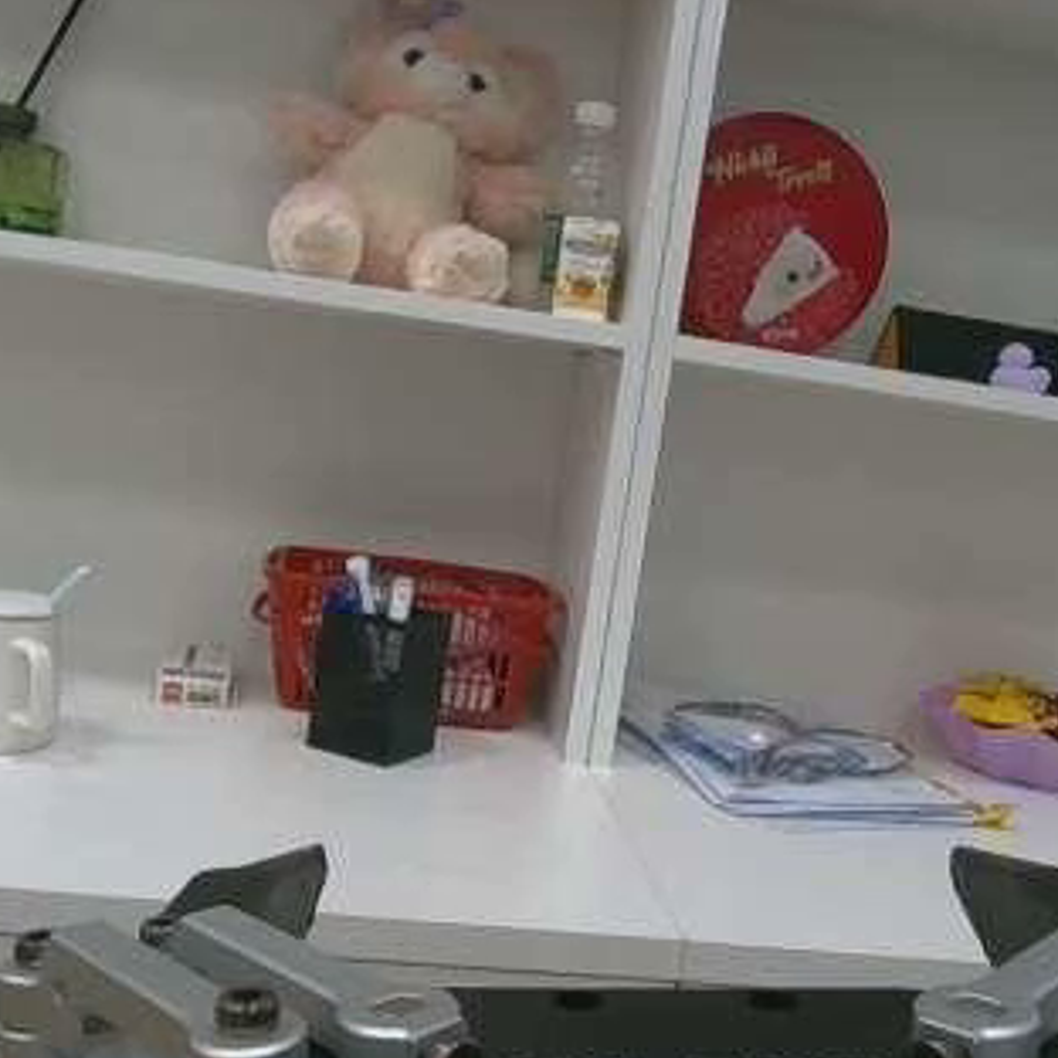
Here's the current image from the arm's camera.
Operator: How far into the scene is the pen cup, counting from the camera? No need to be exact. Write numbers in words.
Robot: nine hundred seventy-eight millimetres
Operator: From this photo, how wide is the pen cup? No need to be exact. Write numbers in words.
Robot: ninety-one millimetres
